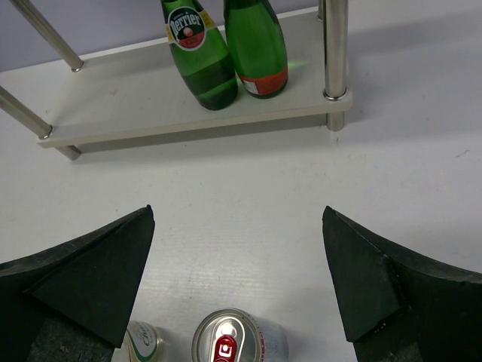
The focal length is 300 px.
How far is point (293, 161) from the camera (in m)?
0.415
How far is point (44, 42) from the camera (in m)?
0.688
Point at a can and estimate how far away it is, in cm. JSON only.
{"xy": [230, 335], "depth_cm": 20.5}
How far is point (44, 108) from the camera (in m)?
0.641
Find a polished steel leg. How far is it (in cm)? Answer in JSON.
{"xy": [31, 16], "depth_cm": 47.2}
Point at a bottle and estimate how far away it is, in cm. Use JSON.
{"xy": [203, 60], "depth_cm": 34.0}
